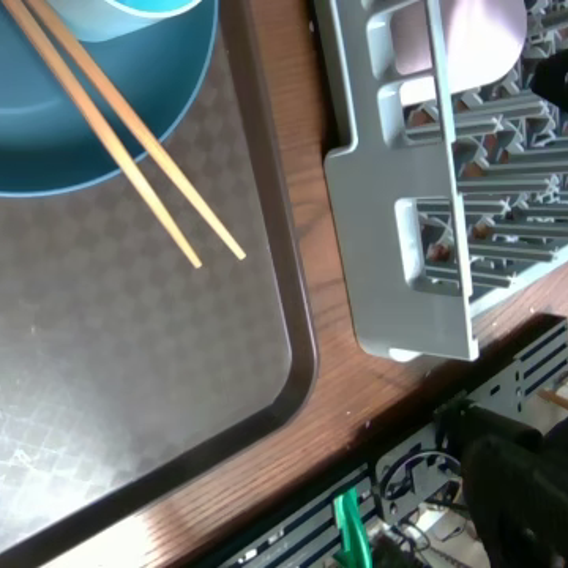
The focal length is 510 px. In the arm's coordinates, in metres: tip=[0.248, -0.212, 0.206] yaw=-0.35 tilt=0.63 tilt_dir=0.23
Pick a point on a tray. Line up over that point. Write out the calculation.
Tray: pixel (8, 322)
Going straight down, the gripper lands at: (18, 301)
Gap right in the picture ≈ -0.004 m
Gap up in the picture ≈ -0.011 m
Picture right, in the arm's axes = (cos(yaw), sin(yaw)) = (cos(-0.35), sin(-0.35)) = (0.939, -0.343)
Picture up, in the arm's axes = (-sin(yaw), cos(yaw)) = (0.343, 0.939)
Move = gap right * picture right + gap up * picture up = -0.004 * (0.939, -0.343) + (-0.011) * (0.343, 0.939) = (-0.008, -0.009) m
Goal = tip + move = (0.248, -0.212) + (-0.008, -0.009) = (0.240, -0.221) m
Length of the move = sqrt((-0.008)^2 + (-0.009)^2) = 0.012 m
Lined up already (within 0.02 m)? 0.012 < 0.02, so yes
